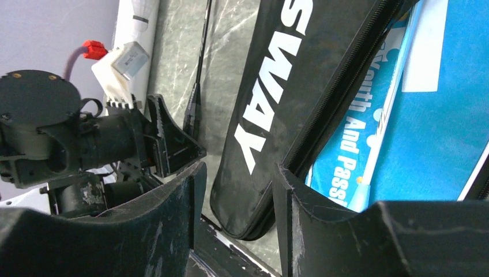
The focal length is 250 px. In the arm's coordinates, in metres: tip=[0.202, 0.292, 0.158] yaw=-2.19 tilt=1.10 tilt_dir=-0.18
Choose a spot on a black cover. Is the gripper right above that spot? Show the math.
Black cover: pixel (326, 33)
Spot straight below the gripper: (330, 162)
Offset right in the image ≈ 0.010 m
Offset up in the image ≈ 0.122 m
Image right, in the arm's axes = (cos(yaw), sin(yaw)) = (cos(-2.19), sin(-2.19)) = (-0.580, -0.814)
Image up, in the arm's axes = (-sin(yaw), cos(yaw)) = (0.814, -0.580)
Move = offset right * image right + offset up * image up = 0.010 * (-0.580, -0.814) + 0.122 * (0.814, -0.580) = (0.094, -0.079) m
New position = tip + move = (0.202, 0.292) + (0.094, -0.079) = (0.296, 0.213) m
Length of the move = sqrt(0.094^2 + (-0.079)^2) = 0.123 m
Lined up (within 0.02 m)? 0.123 >= 0.02, so no
